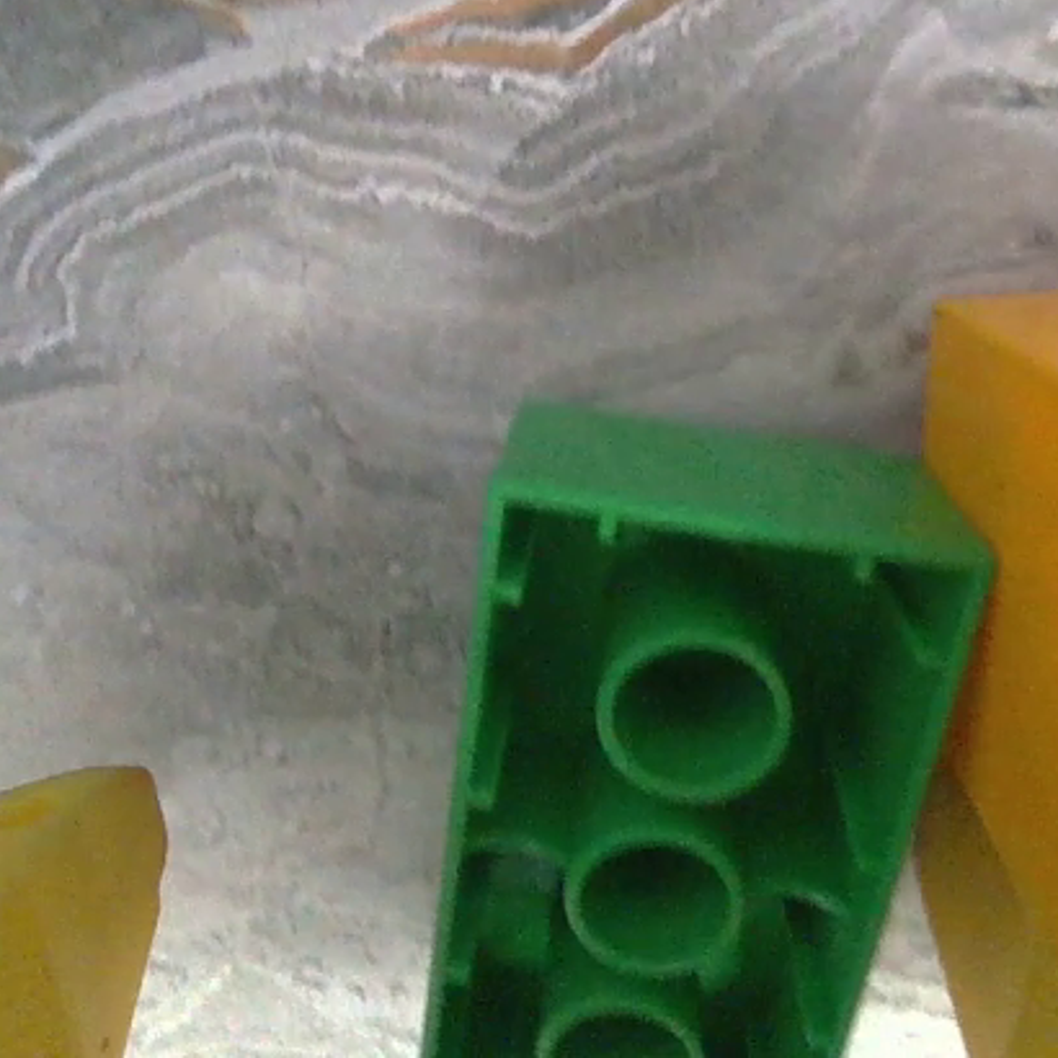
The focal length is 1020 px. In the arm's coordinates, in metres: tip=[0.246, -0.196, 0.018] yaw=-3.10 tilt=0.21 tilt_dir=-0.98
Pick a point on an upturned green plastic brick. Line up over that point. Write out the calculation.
Upturned green plastic brick: at (703, 778)
Where the gripper would land: (535, 821)
Gap right in the picture ~ 0.014 m
Gap up in the picture ~ 0.017 m
Picture right, in the arm's axes = (cos(yaw), sin(yaw)) = (cos(-3.10), sin(-3.10)) = (-0.999, -0.042)
Picture up, in the arm's axes = (-sin(yaw), cos(yaw)) = (0.042, -0.999)
Move = gap right * picture right + gap up * picture up = 0.014 * (-0.999, -0.042) + 0.017 * (0.042, -0.999) = (-0.013, -0.018) m
Target = tip + move = (0.246, -0.196) + (-0.013, -0.018) = (0.233, -0.214) m
Distance to move = sqrt((-0.013)**2 + (-0.018)**2) = 0.022 m
Lined up before moving (within 0.02 m)? 0.022 >= 0.02, so no
